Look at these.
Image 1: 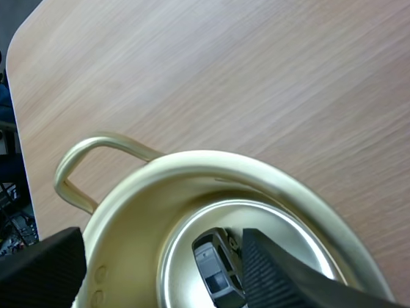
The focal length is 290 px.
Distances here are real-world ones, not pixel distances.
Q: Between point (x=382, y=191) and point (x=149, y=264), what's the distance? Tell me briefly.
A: They're about 146 mm apart.
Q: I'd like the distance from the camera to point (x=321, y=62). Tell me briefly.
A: Roughly 176 mm.
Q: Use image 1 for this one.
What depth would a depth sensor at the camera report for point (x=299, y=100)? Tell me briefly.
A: The depth is 180 mm.
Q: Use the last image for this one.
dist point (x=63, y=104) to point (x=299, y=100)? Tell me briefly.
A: I'd say 232 mm.
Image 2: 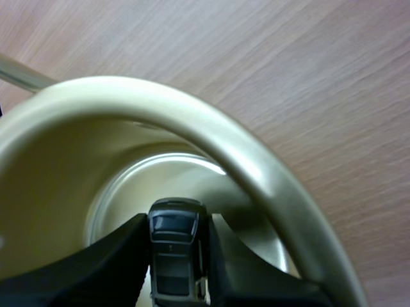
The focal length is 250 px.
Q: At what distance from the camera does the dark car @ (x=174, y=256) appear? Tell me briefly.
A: Maybe 101 mm.
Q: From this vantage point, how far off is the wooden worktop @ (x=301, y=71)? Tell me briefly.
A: I'd say 115 mm.
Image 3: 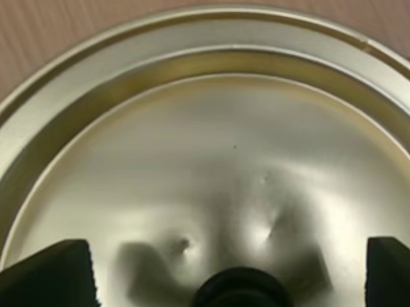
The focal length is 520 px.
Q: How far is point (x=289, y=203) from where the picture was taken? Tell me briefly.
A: Estimated at 149 mm.
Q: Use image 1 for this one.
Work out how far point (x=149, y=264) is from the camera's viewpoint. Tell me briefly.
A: Somewhere near 186 mm.
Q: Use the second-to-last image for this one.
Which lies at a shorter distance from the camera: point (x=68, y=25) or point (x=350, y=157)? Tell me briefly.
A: Should be point (x=350, y=157).
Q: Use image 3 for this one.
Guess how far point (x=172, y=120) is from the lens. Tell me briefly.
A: The depth is 156 mm.
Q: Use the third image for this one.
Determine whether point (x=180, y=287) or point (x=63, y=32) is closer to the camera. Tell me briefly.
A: The nearer one is point (x=180, y=287).
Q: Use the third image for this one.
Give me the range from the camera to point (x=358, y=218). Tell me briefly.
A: Point (x=358, y=218) sits about 147 mm away.
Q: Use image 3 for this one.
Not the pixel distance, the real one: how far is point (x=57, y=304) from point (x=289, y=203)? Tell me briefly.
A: Looks like 67 mm.
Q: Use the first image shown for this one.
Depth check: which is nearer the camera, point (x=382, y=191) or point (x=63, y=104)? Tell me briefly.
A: point (x=382, y=191)
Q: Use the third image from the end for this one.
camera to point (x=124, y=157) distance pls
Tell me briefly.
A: I'd say 240 mm.
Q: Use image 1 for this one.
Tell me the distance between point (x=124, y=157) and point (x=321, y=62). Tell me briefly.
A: It comes to 165 mm.
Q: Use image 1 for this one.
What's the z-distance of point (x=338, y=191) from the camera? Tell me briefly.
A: 166 mm.
